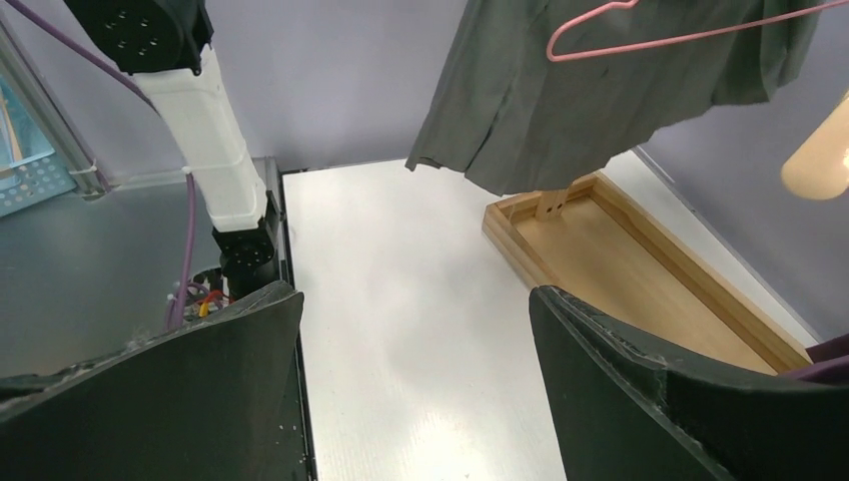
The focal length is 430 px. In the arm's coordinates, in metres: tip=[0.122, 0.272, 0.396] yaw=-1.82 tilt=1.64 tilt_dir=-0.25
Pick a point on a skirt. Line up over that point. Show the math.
Skirt: pixel (561, 110)
Spot straight below the gripper: below the image
Error right in the image ≈ 0.156 m
Error up in the image ≈ 0.327 m
Image right, in the arm's axes = (cos(yaw), sin(yaw)) = (cos(-1.82), sin(-1.82)) = (-0.247, -0.969)
Image up, in the arm's axes = (-sin(yaw), cos(yaw)) = (0.969, -0.247)
Move = error right × image right + error up × image up = 0.156 × (-0.247, -0.969) + 0.327 × (0.969, -0.247) = (0.278, -0.232) m
Target = tip + move = (0.122, 0.272) + (0.278, -0.232) = (0.400, 0.040) m
Distance to move = √(0.278² + (-0.232)²) = 0.362 m
Lined up before the move (within 0.02 m)? 0.362 ≥ 0.02, so no
